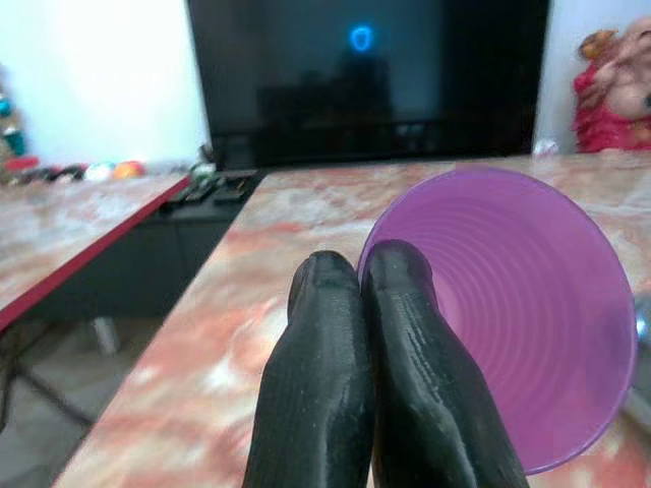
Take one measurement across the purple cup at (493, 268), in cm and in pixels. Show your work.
True span ~ 7.6 cm
Opposite edges: (420, 183), (616, 413)
Span in the image = sqrt((616 - 420)**2 + (413 - 183)**2) = 302 px
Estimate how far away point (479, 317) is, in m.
0.143
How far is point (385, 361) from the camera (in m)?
0.065
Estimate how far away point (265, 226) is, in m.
0.625
